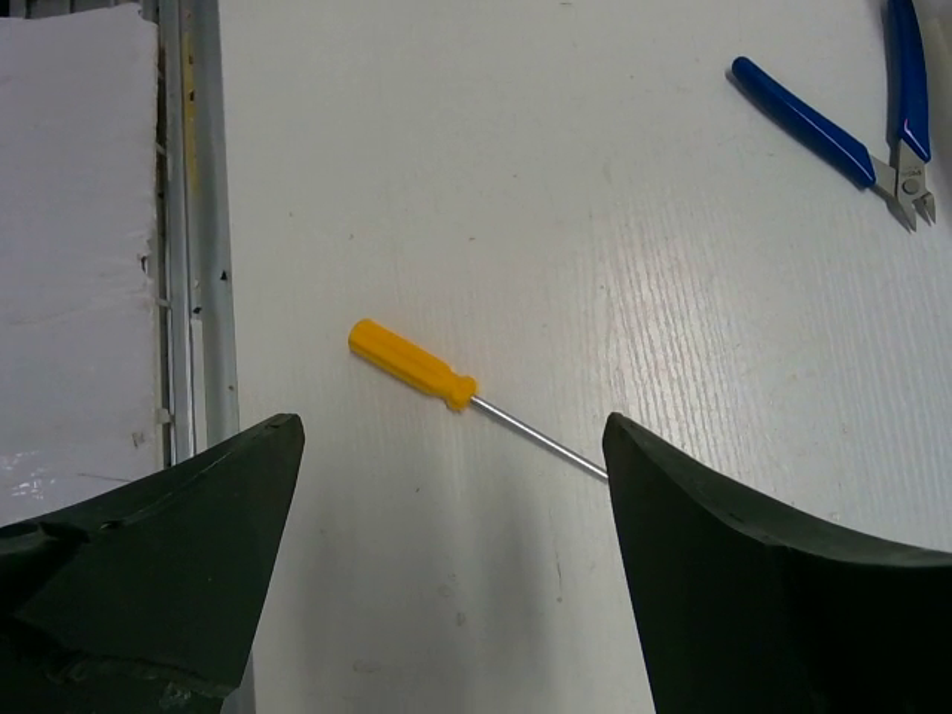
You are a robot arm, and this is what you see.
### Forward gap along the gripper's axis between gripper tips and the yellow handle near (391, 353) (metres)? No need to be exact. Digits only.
0.10

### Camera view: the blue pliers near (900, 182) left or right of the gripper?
right

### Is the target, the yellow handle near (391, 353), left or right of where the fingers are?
left

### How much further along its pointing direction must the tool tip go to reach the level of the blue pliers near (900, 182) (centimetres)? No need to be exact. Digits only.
16

